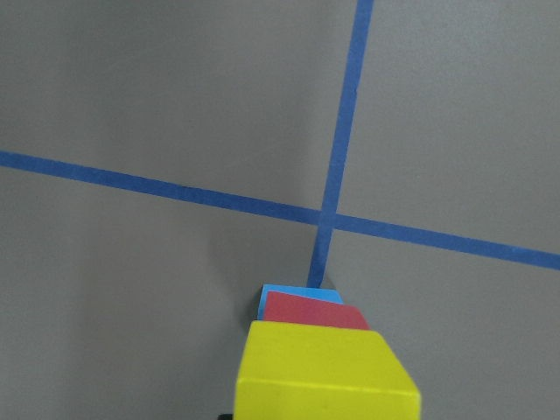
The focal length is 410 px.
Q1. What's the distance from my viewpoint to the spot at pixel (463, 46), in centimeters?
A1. Maybe 25 centimeters.

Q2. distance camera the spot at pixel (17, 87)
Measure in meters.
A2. I'd estimate 0.26 meters.

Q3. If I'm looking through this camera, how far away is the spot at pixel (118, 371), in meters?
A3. The depth is 0.27 meters.

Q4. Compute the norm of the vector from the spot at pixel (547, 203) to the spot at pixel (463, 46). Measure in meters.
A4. Around 0.11 meters.

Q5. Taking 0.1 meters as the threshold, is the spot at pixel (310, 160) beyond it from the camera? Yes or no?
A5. Yes

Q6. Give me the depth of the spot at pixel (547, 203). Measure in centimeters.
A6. 26 centimeters, roughly.

